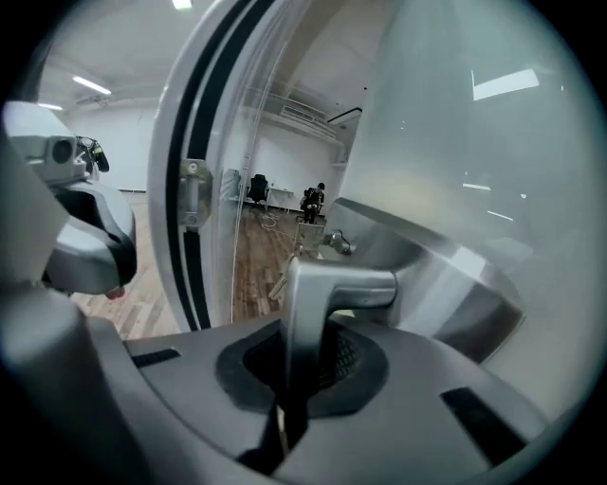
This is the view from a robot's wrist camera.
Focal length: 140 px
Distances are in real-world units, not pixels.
- point-to-point distance the spot at (300, 347)–the spot at (285, 188): 5.2 meters
- measured distance the spot at (320, 188) to the spot at (280, 237): 2.1 meters
- depth of the spot at (285, 188): 4.9 meters
- range delta the spot at (320, 149) minus the spot at (320, 188): 0.7 meters
- the spot at (329, 152) camera distance: 4.8 meters
- the spot at (280, 237) camera distance: 2.8 meters
- est. distance the spot at (329, 152) to the spot at (295, 331): 5.8 meters
